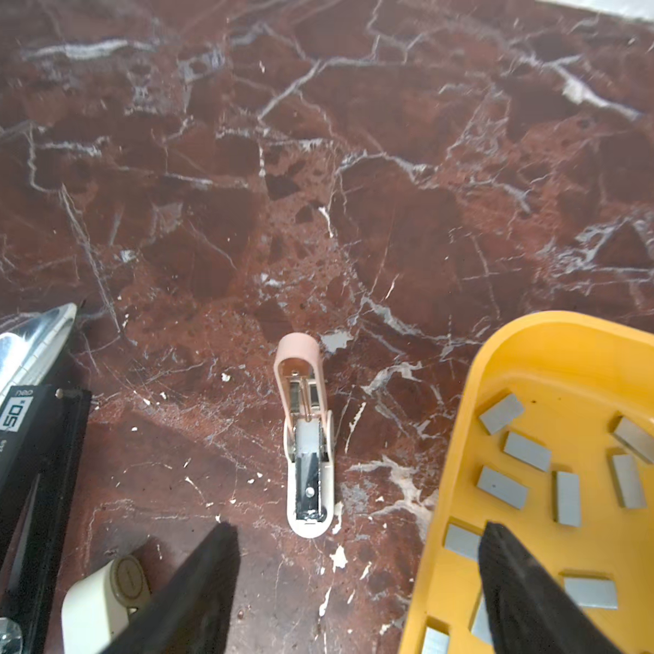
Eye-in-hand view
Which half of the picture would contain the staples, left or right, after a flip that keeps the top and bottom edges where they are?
left
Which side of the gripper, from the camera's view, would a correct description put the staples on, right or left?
right
